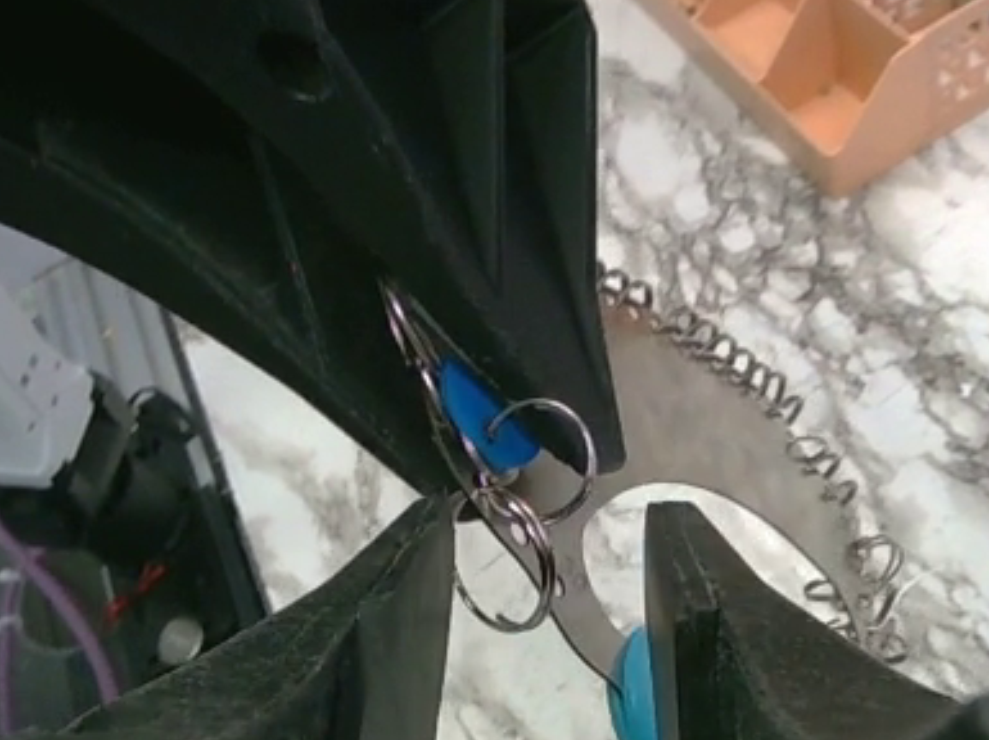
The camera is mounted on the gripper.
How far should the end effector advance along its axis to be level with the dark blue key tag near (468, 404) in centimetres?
1.4 centimetres.
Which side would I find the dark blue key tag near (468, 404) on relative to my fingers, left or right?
Left.
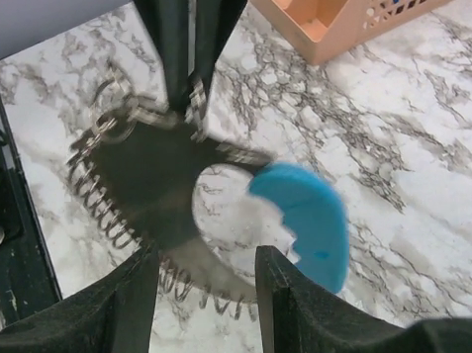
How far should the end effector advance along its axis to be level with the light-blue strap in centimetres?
1.4 centimetres.
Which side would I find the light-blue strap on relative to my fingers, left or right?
Right.
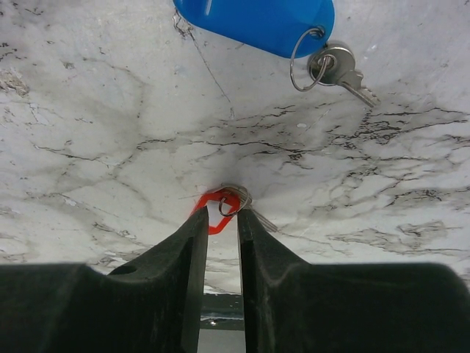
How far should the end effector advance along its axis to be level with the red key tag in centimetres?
0.9 centimetres.
